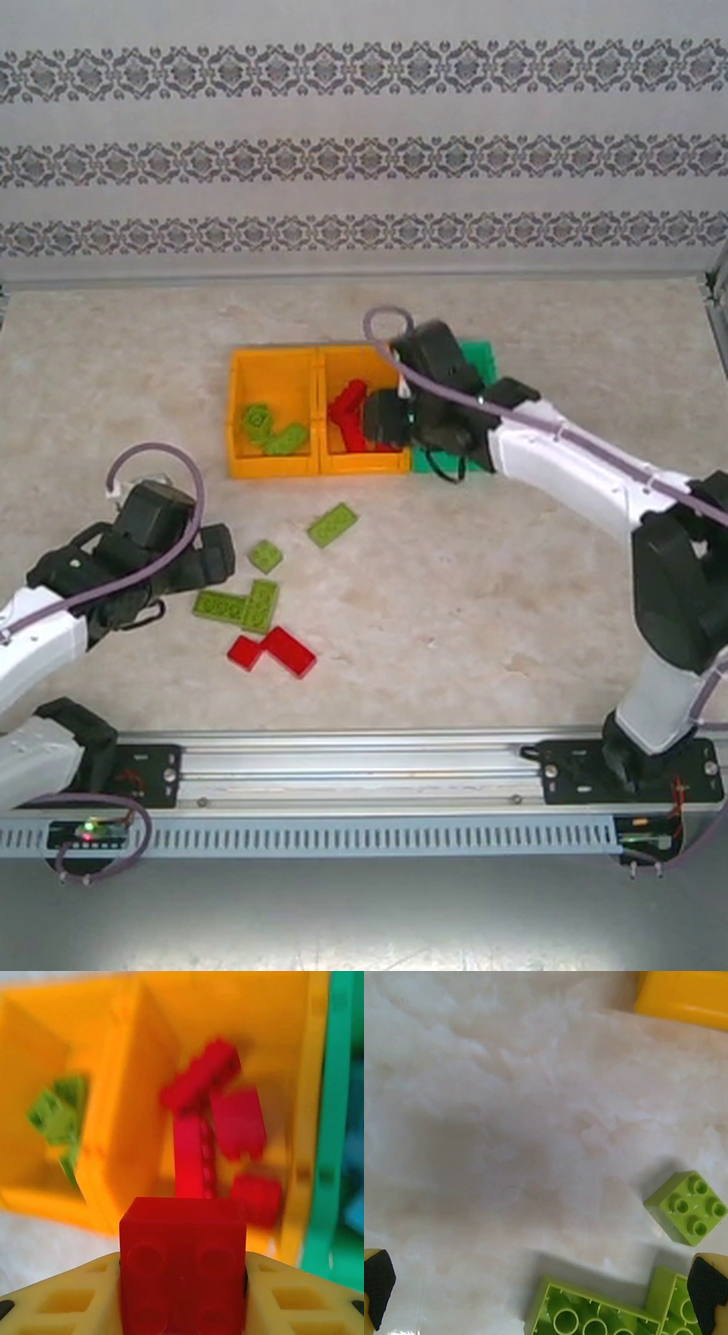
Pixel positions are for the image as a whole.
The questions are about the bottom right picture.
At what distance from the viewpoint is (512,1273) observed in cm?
16.9

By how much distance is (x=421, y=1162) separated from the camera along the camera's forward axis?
17.0cm

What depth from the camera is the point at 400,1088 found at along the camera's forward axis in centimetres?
17.3

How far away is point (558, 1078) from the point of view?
190 millimetres

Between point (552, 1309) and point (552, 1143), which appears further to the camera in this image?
point (552, 1143)

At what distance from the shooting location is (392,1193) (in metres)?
0.165

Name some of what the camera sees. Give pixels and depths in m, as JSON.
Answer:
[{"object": "upturned green lego", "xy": [593, 1314], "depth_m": 0.156}]

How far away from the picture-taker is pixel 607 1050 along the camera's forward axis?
0.199m

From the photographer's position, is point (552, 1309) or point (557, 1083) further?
point (557, 1083)

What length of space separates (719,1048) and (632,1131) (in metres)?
0.092

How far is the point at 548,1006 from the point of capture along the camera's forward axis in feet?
0.644

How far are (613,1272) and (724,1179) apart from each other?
0.096 m

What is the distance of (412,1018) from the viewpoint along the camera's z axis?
0.180 meters

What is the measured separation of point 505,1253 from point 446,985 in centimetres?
16.8

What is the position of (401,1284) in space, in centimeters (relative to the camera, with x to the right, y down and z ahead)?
(-7.9, 7.2, 15.9)

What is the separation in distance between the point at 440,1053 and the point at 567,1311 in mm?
164

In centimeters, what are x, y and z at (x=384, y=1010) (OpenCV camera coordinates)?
(-9.8, -8.6, 17.8)
